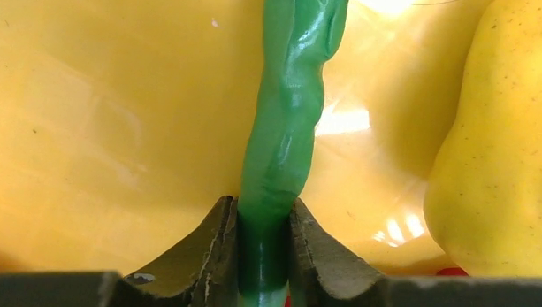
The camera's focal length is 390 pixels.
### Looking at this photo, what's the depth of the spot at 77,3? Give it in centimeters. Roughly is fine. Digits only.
11

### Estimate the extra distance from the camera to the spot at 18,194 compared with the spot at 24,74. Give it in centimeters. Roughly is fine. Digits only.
2

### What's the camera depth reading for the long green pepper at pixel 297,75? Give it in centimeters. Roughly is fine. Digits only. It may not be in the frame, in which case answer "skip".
11

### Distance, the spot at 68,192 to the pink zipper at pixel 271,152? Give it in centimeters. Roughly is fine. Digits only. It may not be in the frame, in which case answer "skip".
skip

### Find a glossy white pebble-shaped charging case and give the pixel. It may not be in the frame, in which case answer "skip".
skip

